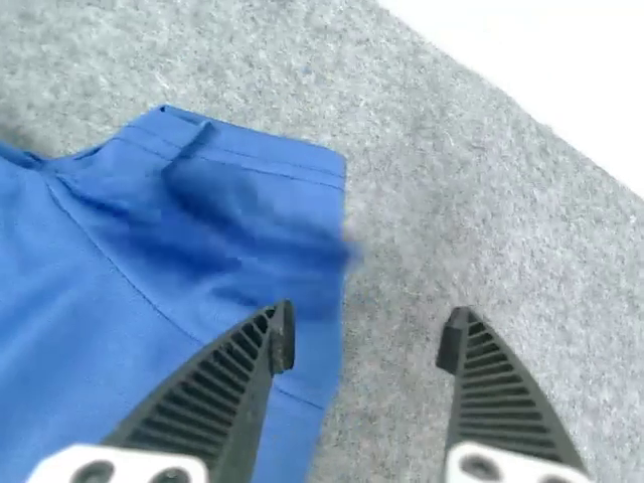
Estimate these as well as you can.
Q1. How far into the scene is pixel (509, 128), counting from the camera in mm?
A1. 262

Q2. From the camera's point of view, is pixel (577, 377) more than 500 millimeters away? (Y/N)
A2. N

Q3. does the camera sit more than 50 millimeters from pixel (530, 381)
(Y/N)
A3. Y

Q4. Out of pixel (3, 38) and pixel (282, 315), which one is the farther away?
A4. pixel (3, 38)

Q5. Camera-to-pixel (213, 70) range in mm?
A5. 206

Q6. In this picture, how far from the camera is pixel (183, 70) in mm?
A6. 202

